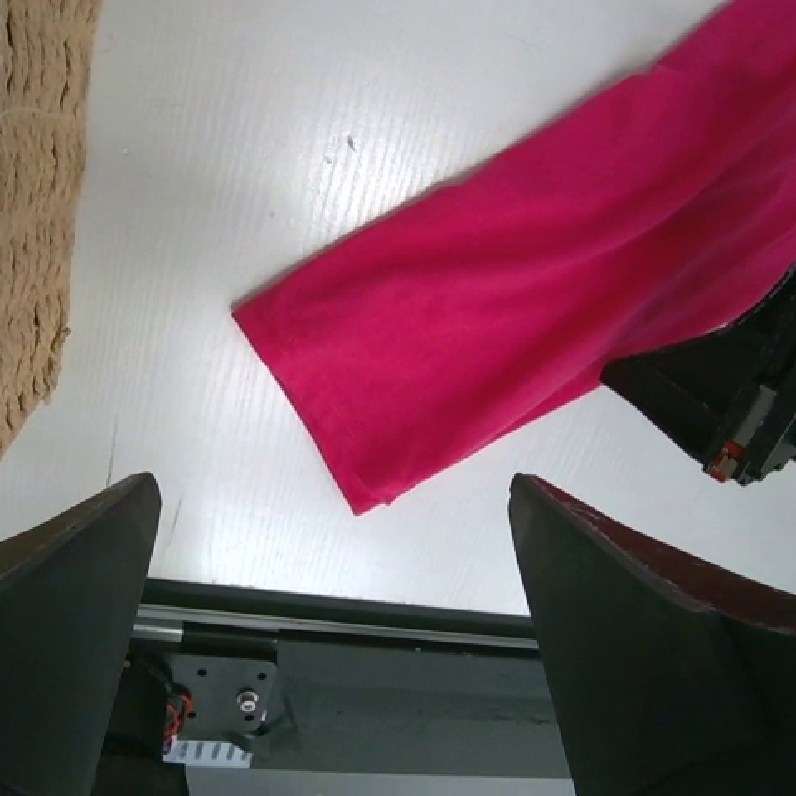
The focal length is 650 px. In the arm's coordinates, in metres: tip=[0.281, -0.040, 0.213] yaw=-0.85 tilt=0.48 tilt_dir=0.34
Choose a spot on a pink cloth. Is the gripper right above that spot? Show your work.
Pink cloth: at (635, 224)
Going straight down, the gripper lands at: (263, 276)
Gap right in the picture ≈ 0.183 m
Gap up in the picture ≈ 0.024 m
Picture right, in the arm's axes = (cos(yaw), sin(yaw)) = (cos(-0.85), sin(-0.85)) = (0.660, -0.751)
Picture up, in the arm's axes = (-sin(yaw), cos(yaw)) = (0.751, 0.660)
Move = gap right × picture right + gap up × picture up = 0.183 × (0.660, -0.751) + 0.024 × (0.751, 0.660) = (0.139, -0.122) m
Target = tip + move = (0.281, -0.040) + (0.139, -0.122) = (0.420, -0.162) m
Distance to move = √(0.139² + (-0.122)²) = 0.185 m
Lined up (within 0.02 m)? 0.185 ≥ 0.02, so no
